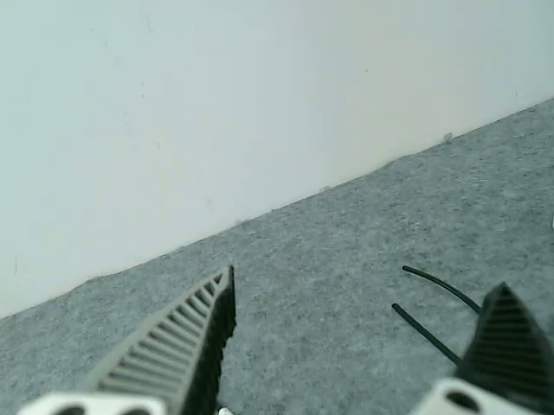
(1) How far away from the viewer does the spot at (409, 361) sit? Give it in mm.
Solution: ~248 mm
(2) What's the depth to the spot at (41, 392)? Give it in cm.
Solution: ~32.1 cm
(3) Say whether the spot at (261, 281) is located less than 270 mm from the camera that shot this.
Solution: No
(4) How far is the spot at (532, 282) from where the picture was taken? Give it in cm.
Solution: ~27.5 cm
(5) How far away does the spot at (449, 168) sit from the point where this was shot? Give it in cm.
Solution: ~45.9 cm
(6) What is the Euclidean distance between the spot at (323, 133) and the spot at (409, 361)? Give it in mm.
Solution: ~299 mm
